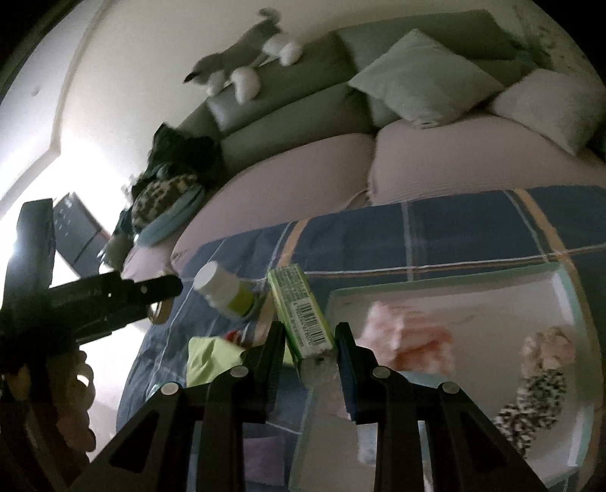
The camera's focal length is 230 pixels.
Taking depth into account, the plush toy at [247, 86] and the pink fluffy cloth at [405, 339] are 114.8cm apart.
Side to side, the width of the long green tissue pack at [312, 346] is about 2.0cm.
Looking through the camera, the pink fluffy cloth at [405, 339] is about 17.8cm away.
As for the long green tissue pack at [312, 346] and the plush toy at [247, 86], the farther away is the plush toy.
